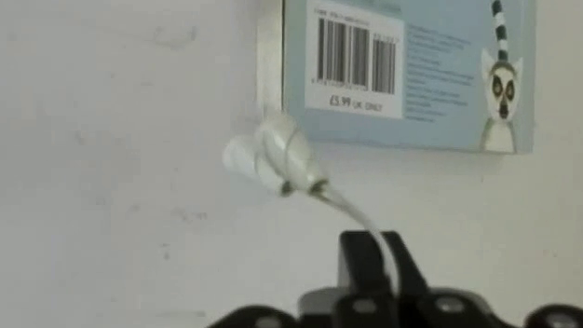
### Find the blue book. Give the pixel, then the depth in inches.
(x=454, y=5), 11.0 inches

